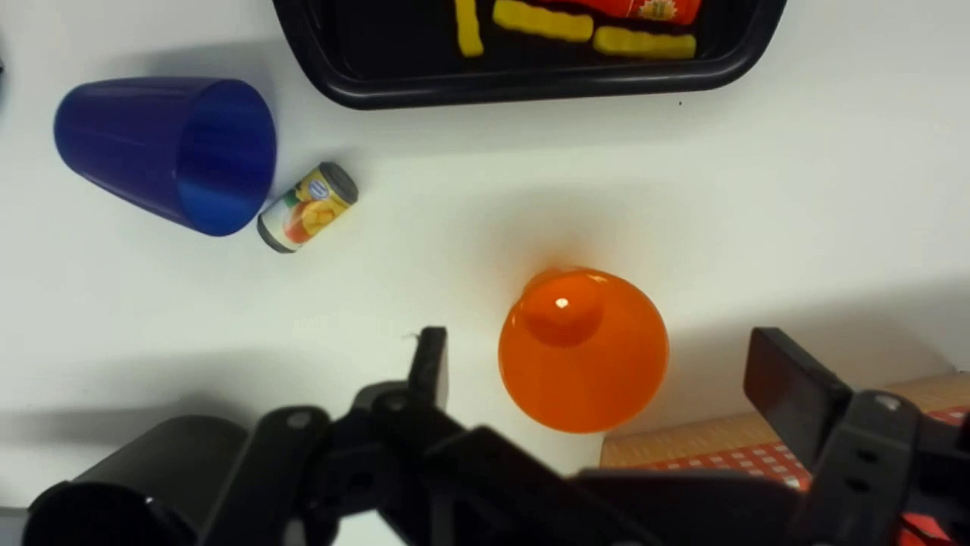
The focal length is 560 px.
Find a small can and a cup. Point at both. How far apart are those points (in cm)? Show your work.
Small can: pixel (307, 206), depth: about 29.5 cm
Cup: pixel (583, 364), depth: about 28.4 cm
Gap in the image plane: about 16.6 cm
Depth gap = 29.5 - 28.4 = 1.1 cm
Straight-line distance = sqrt(gap in the image plane^2 + depth gap^2) = sqrt(16.6^2 + 1.1^2) = 16.6 cm
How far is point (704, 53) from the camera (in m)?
0.29
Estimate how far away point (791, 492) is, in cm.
9.0
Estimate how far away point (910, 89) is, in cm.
30.3
